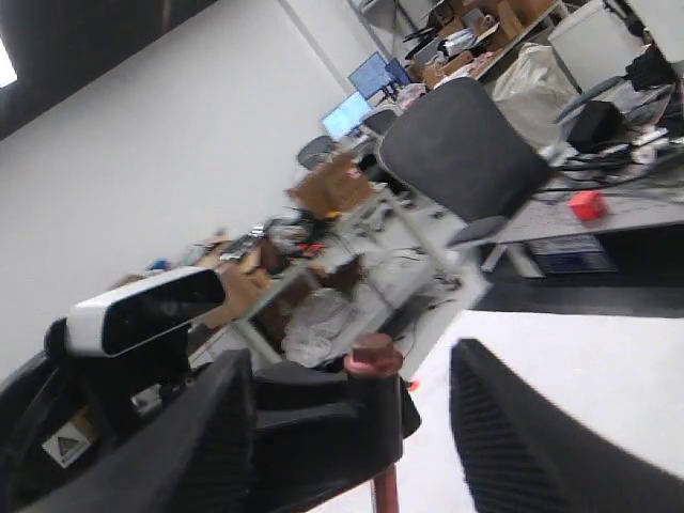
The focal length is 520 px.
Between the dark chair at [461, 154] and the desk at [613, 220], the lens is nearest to the desk.
